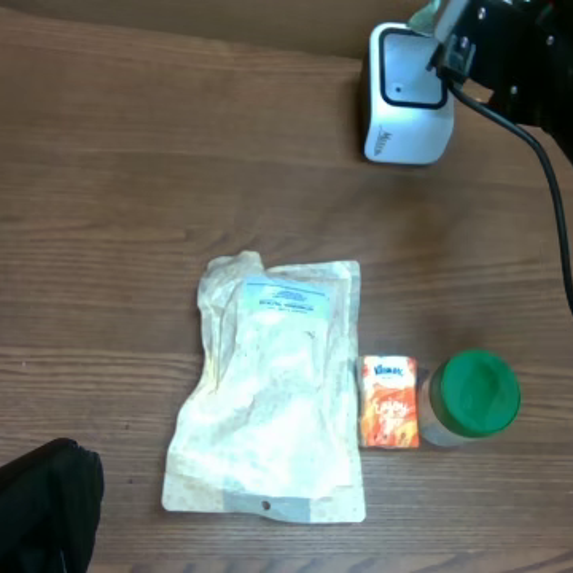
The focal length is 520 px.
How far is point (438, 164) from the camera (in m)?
0.583
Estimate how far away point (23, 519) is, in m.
0.077
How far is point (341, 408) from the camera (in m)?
0.437
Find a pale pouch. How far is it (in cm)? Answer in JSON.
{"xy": [263, 459], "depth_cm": 40.3}
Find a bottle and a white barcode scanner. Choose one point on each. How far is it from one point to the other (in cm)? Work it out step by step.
Bottle: at (468, 395), depth: about 39.2 cm
White barcode scanner: at (405, 94), depth: about 52.3 cm
Difference across the image: about 27.9 cm
Depth difference = 52.3 - 39.2 = 13.1 cm
Straight-line distance = sqrt(difference across the image^2 + depth difference^2) = sqrt(27.9^2 + 13.1^2) = 30.8 cm
